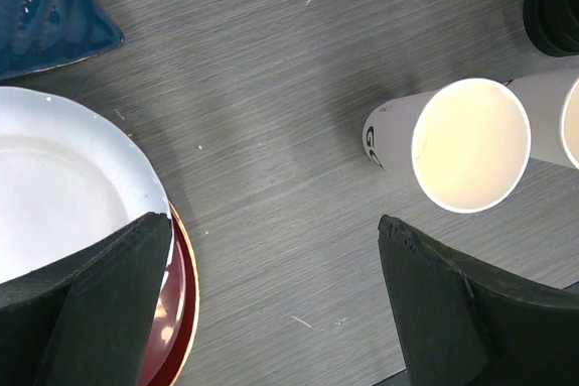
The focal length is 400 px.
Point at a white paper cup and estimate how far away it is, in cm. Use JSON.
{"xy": [456, 141], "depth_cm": 31.7}
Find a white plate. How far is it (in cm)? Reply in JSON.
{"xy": [53, 178], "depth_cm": 29.4}
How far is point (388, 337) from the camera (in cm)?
39.2
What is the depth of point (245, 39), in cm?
32.0
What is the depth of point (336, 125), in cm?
34.7
